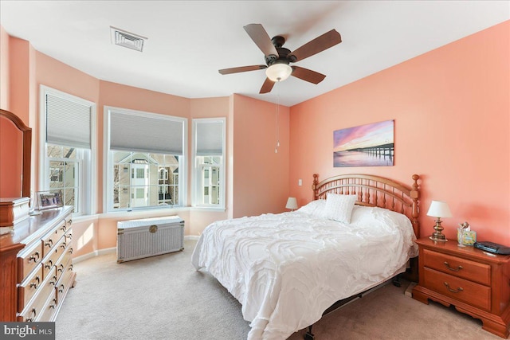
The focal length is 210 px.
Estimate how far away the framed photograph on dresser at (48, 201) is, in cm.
232.4
